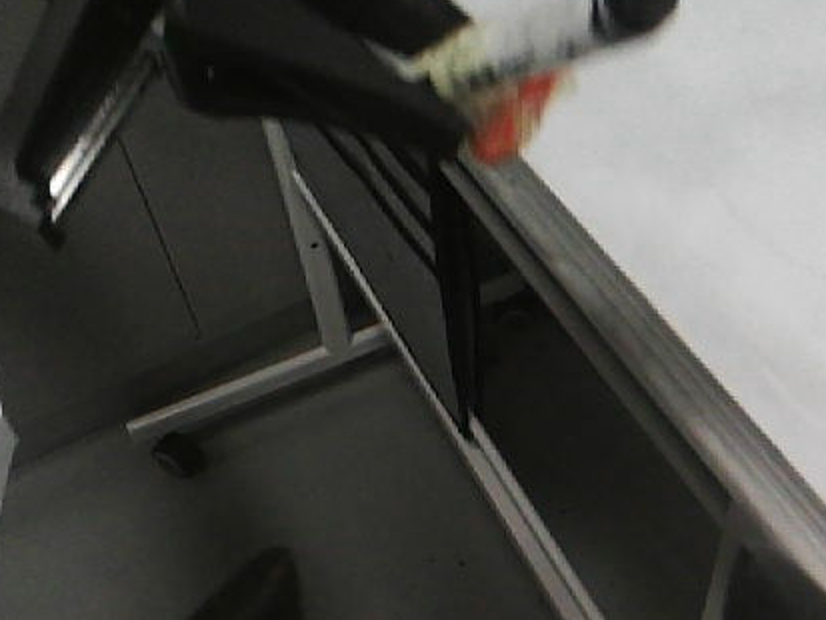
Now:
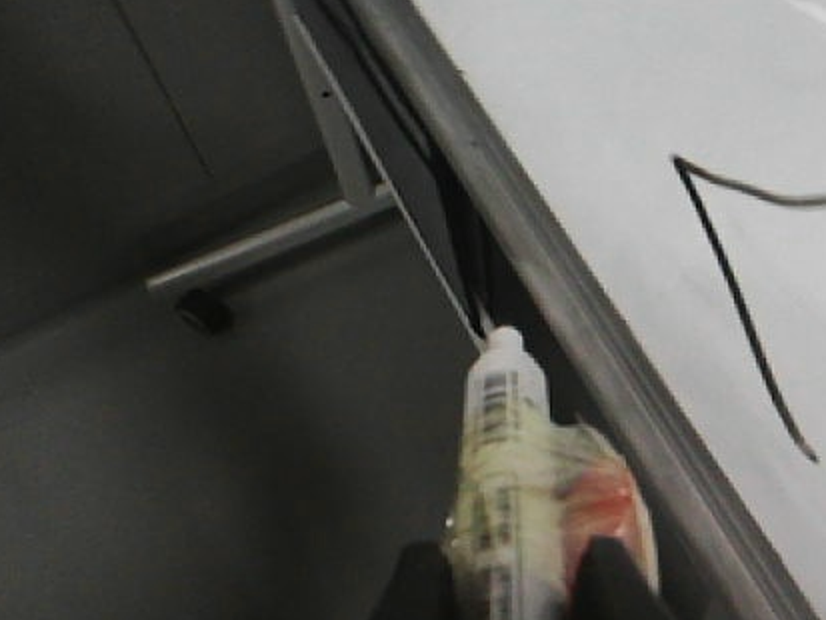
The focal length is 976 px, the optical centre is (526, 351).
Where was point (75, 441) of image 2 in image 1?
[42, 584]
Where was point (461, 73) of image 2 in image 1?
hidden
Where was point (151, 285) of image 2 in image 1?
[131, 428]
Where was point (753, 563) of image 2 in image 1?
[757, 473]
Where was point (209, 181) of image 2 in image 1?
[196, 327]
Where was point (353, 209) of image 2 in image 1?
[331, 355]
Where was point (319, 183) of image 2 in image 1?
[300, 334]
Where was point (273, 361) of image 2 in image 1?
[248, 501]
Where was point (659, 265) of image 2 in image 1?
[669, 259]
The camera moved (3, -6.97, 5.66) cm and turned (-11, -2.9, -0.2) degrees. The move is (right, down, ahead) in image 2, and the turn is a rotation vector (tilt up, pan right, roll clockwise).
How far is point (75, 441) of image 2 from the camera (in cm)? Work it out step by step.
In image 1: (42, 584)
Lens distortion: small
Without the rotation = (42, 584) rotated by (11, 2.9, 0.2) degrees = (113, 388)
Disparity in y = 388 - 441 = -53 px
Pixels from centre = 388 - 351 = 37 px
Depth = (focal length * move down - pixels from centre * move ahead) / disparity = (976 * (-6.97) - 37 * 5.66) / (-53) = (-6802.72 - 209.42) / (-53) = -7012.14 / (-53) = 132.3 cm
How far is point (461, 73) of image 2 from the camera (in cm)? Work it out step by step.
In image 1: hidden, so can't triangulate
Estimated depth: about 31.8 cm
